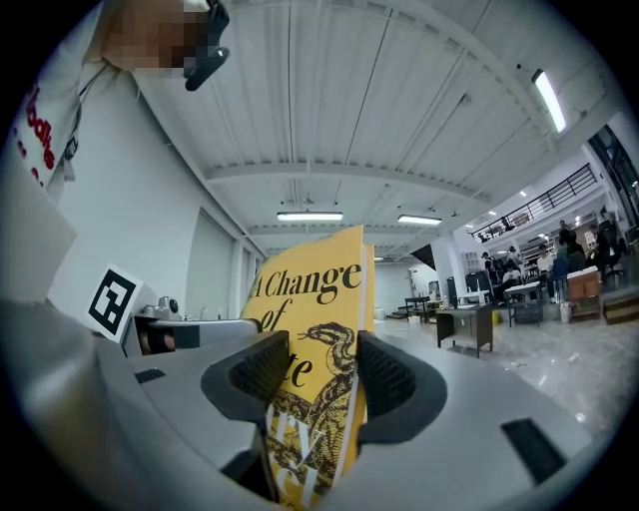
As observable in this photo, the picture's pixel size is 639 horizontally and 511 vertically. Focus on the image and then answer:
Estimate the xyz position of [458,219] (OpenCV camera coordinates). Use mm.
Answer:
(3634, -1063, 3232)

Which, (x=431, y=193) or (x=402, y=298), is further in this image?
(x=402, y=298)

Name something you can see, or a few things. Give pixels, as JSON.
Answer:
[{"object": "cover", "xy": [310, 299]}]

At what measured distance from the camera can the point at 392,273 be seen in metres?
4.87

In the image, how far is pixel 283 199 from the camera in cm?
260.4

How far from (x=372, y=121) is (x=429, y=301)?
15.636 feet

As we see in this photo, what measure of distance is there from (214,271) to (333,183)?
2.69m

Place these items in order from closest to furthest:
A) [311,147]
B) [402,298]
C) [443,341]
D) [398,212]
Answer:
[311,147], [443,341], [398,212], [402,298]

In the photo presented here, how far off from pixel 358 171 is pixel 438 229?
3531mm

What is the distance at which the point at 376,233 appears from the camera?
12.664 ft

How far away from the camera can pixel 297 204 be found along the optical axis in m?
2.79

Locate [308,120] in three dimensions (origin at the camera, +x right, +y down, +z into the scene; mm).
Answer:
(-182, -1490, 1287)

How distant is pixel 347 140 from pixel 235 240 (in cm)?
321.6

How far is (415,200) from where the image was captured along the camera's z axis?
2.77 meters

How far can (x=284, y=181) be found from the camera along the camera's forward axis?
2.17 metres

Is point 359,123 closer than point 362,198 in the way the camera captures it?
Yes

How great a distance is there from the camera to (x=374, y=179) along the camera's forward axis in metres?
1.98

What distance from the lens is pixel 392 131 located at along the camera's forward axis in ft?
4.62
